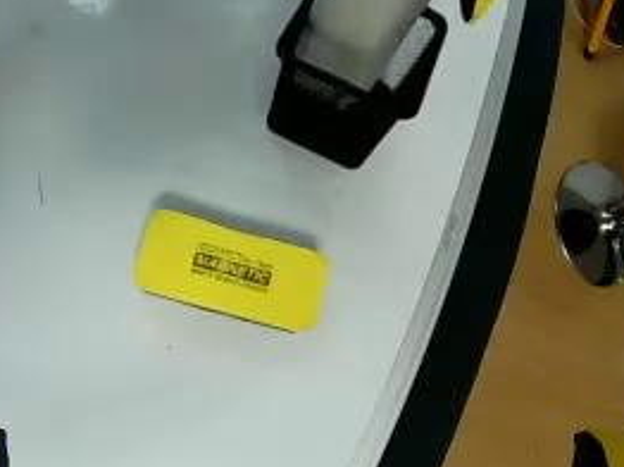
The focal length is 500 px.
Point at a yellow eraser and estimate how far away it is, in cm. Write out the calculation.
Location: (201, 263)
Endpoints: (141, 245), (322, 297)
Span in the image = √((322 - 141)² + (297 - 245)²) = 188 px
Real span ≈ 10.9 cm
Depth = focal length · real span / span in the image = 500 · 10.9 / 188 = 29.0 cm
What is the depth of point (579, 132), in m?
1.376
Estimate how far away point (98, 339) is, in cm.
28.9
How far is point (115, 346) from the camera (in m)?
0.290
